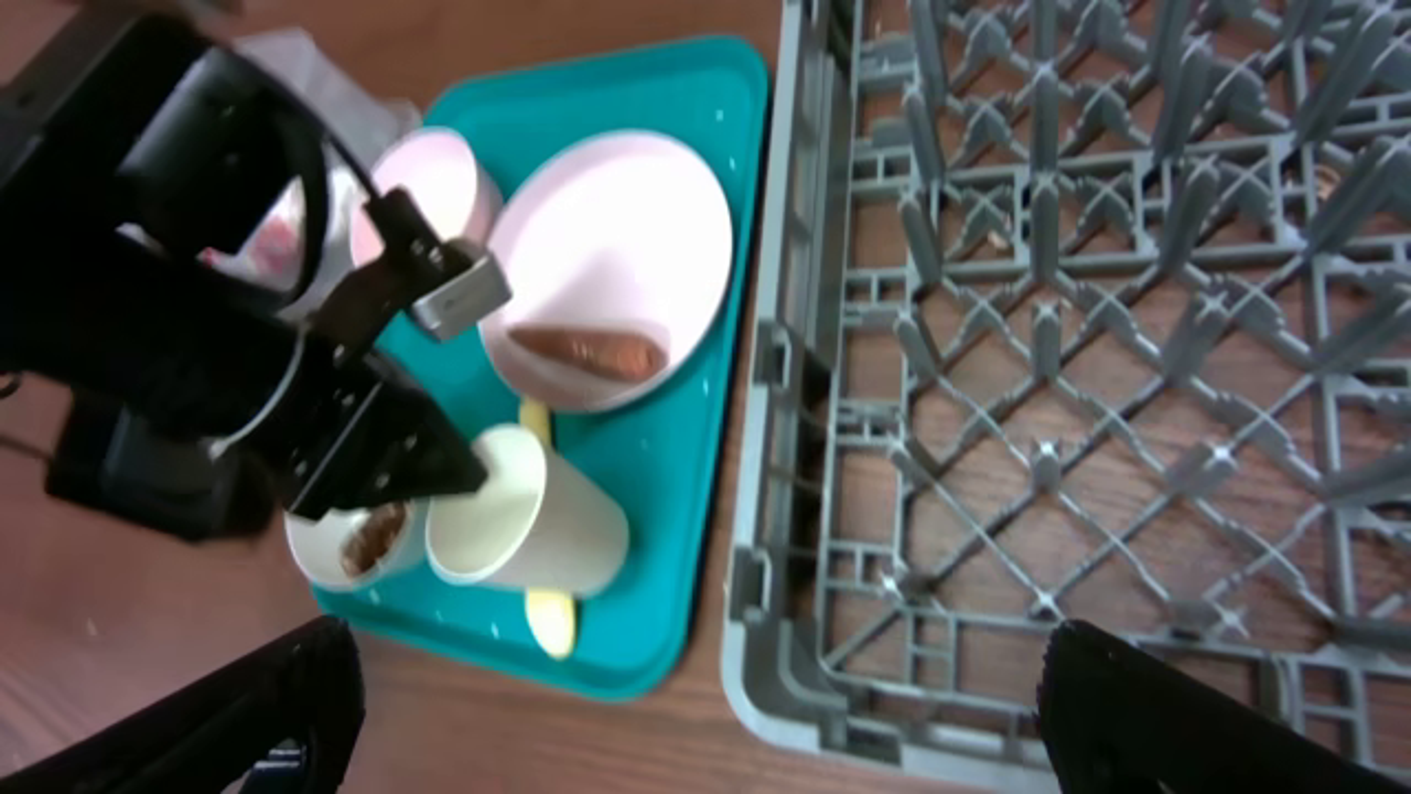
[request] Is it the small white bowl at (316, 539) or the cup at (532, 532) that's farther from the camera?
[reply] the small white bowl
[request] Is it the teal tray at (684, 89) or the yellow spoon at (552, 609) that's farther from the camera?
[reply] the teal tray
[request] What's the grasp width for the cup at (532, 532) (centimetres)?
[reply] around 8.3 cm
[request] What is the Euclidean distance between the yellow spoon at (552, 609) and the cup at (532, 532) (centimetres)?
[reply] around 11.2 cm
